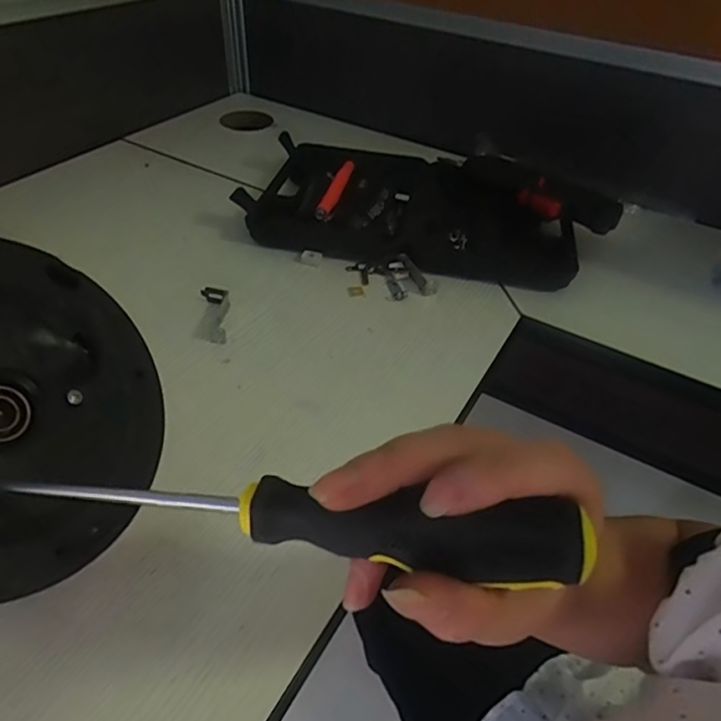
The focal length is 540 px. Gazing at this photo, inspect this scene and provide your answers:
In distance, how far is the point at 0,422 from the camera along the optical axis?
9.19 inches

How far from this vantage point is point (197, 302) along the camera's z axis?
0.498m

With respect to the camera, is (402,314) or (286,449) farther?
(402,314)

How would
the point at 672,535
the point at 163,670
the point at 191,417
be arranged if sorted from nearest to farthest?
1. the point at 163,670
2. the point at 672,535
3. the point at 191,417

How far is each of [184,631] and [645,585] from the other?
249 mm

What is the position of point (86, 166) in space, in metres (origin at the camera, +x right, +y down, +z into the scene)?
(-0.360, -0.256, 0.708)

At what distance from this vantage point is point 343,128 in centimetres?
78.8

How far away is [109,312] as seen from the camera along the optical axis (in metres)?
0.277

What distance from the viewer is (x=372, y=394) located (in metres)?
0.434

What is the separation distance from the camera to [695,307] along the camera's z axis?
53.8 cm

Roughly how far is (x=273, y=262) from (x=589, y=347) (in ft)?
1.033

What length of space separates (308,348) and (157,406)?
0.191 meters

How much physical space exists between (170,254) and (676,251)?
1.715 feet

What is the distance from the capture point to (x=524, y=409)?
61.7 cm

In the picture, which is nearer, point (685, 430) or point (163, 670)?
point (163, 670)

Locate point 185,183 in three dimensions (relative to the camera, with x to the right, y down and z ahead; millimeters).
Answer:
(-214, -216, 658)

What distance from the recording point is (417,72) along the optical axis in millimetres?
726

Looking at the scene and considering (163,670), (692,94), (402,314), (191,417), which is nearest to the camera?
(163,670)

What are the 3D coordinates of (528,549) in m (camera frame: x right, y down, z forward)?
(0.046, 0.051, 0.147)

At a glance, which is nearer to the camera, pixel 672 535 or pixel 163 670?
pixel 163 670

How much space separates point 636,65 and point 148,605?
65.7 cm

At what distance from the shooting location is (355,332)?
478 millimetres

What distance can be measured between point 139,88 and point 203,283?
55.1 centimetres
